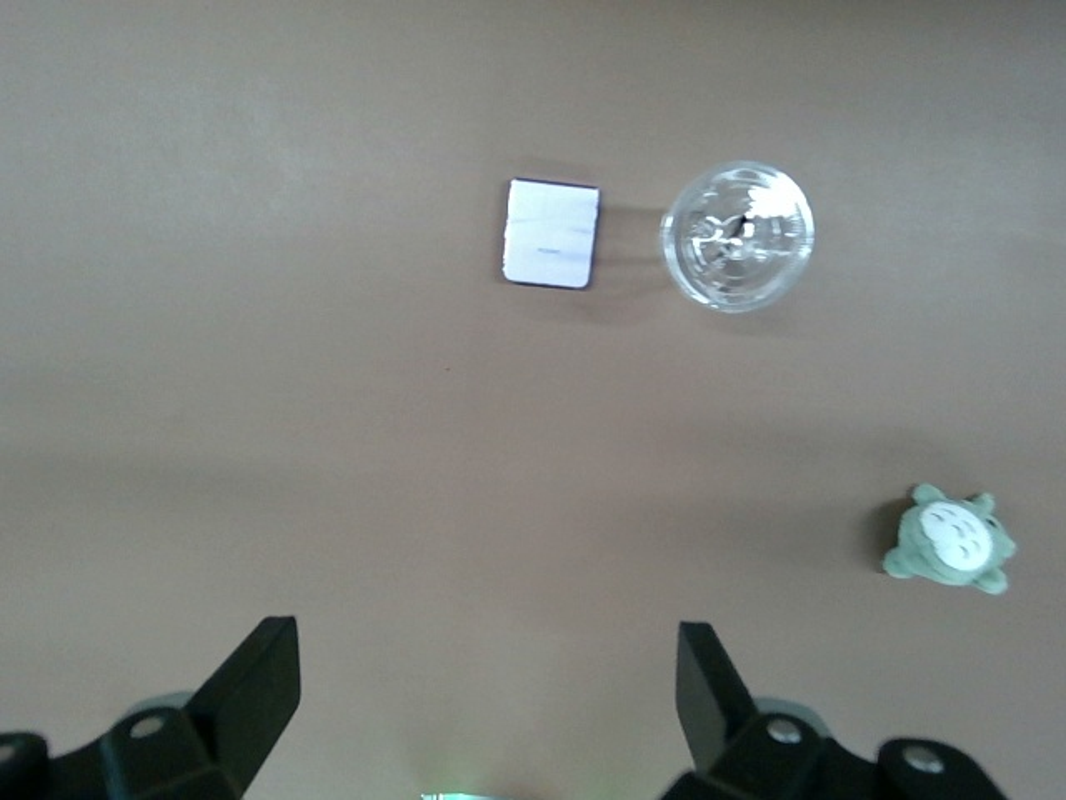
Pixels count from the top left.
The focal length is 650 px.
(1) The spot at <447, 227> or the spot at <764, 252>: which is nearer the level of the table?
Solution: The spot at <447, 227>
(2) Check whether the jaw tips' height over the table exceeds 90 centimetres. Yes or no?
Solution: No
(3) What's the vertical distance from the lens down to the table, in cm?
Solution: 58.5 centimetres
